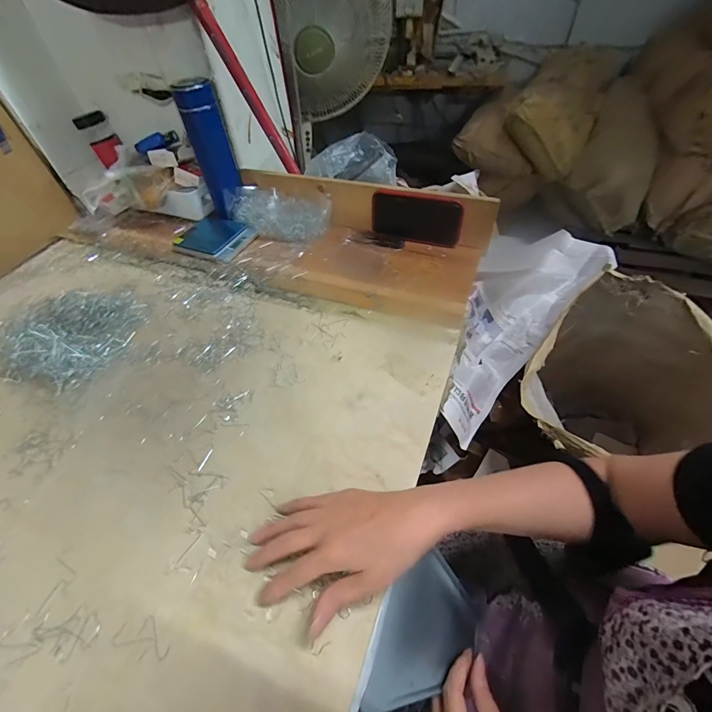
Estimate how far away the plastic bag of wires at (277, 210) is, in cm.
67.0
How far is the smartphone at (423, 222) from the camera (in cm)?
60.5
